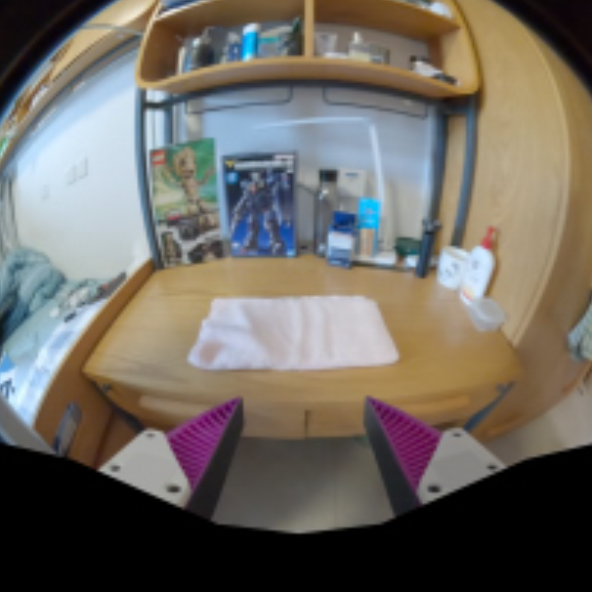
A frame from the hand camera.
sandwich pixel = sandwich not visible
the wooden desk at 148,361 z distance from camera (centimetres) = 40.7
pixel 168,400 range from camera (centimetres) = 36.7
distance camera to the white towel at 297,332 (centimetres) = 46.3
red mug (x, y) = no red mug visible
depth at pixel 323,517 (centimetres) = 67.8
